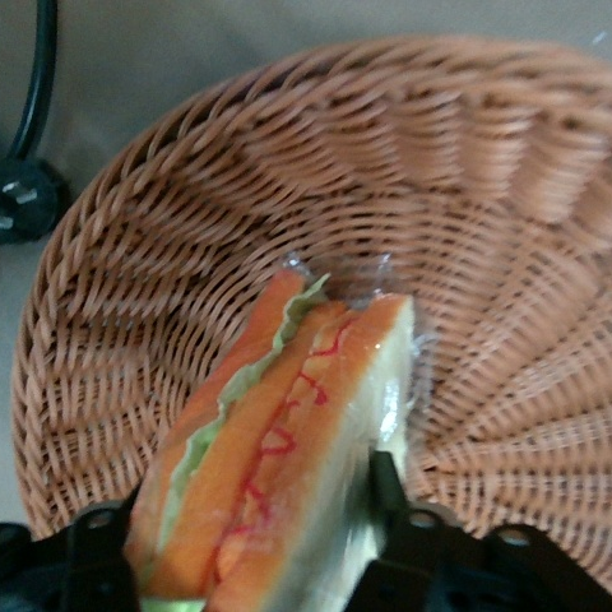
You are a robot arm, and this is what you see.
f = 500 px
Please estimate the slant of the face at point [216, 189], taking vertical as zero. 25 deg
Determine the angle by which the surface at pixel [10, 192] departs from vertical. 49 deg
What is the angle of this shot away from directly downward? 21 deg
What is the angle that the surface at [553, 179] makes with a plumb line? 31 deg
